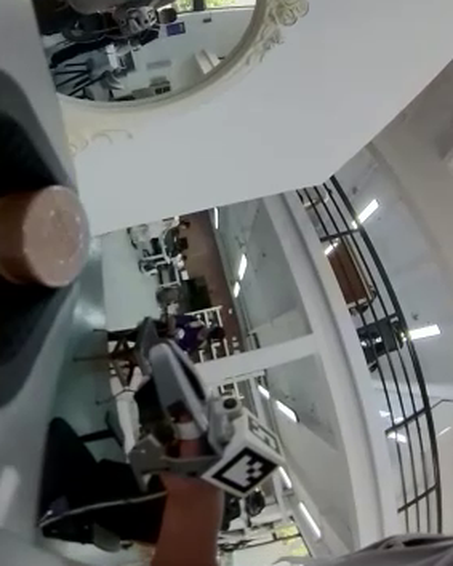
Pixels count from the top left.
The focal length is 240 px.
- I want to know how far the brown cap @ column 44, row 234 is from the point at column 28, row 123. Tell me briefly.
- 4.4 cm or so.
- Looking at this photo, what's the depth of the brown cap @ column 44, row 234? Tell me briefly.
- I'd say 8.0 cm.
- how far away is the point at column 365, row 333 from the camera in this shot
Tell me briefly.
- The depth is 310.1 cm.
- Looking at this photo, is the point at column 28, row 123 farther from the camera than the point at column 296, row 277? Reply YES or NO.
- NO
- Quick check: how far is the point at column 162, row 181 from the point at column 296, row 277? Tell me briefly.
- Looks like 246.5 cm.
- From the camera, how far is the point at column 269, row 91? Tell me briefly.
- Somewhere near 56.4 cm.
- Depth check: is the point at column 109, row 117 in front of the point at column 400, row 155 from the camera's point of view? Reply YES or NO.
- YES
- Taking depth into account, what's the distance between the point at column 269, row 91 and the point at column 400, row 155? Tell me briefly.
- That's roughly 365.2 cm.
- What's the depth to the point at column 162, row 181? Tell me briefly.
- I'd estimate 90.4 cm.
